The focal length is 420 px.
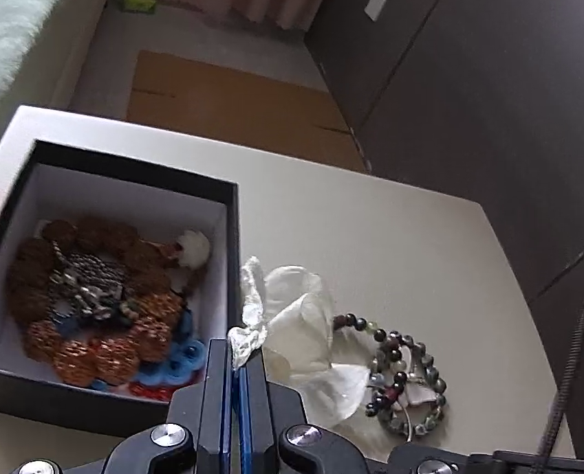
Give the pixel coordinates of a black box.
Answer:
(98,387)

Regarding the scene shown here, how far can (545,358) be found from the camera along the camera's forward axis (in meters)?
0.304

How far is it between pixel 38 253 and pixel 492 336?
1.007 feet

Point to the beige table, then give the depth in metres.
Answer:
(366,232), 0.308 metres

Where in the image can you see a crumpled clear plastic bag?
(298,314)

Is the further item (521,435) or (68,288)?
(521,435)

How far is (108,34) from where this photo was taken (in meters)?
1.121

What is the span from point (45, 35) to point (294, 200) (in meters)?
0.336

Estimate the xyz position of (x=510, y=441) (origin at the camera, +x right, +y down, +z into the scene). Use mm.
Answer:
(156, 137, 240)

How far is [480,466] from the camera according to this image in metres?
0.121

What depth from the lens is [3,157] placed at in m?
0.211

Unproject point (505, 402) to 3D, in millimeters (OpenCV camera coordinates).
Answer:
(157, 116, 260)

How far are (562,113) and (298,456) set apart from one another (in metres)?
0.768

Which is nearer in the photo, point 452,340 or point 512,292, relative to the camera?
point 452,340

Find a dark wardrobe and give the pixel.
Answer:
[573, 40]

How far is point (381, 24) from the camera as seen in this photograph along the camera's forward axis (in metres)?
1.134

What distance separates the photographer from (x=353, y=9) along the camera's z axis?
127.5 centimetres

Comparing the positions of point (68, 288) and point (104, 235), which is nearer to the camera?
point (68, 288)

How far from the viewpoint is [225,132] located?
3.323 feet

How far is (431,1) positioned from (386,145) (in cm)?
41.0

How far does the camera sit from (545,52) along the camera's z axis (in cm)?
63.9
